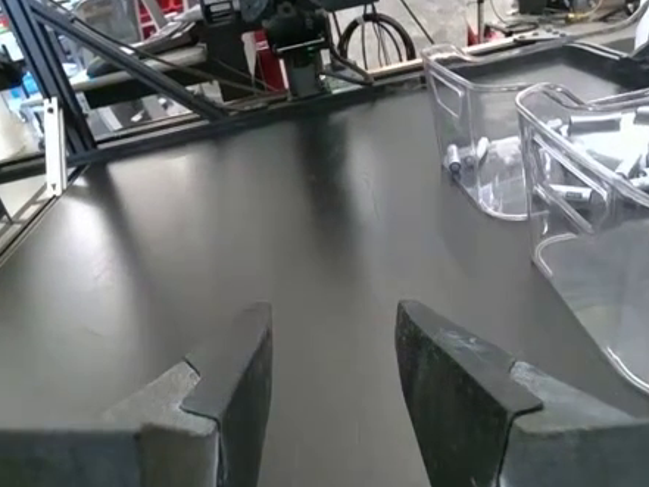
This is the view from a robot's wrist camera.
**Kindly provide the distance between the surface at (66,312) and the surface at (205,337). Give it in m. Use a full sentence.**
In the real scene, the surface at (66,312) and the surface at (205,337) are separated by 0.138 m, point to point.

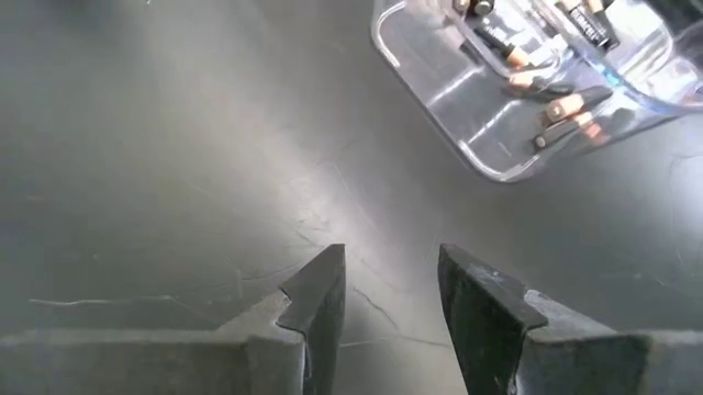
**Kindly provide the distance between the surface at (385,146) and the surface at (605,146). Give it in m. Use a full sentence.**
In the real scene, the surface at (385,146) and the surface at (605,146) are separated by 0.163 m, point to point.

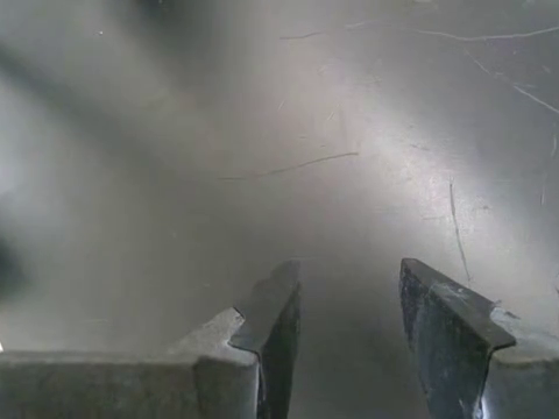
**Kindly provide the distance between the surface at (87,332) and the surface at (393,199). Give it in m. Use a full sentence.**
In the real scene, the surface at (87,332) and the surface at (393,199) are separated by 0.181 m, point to point.

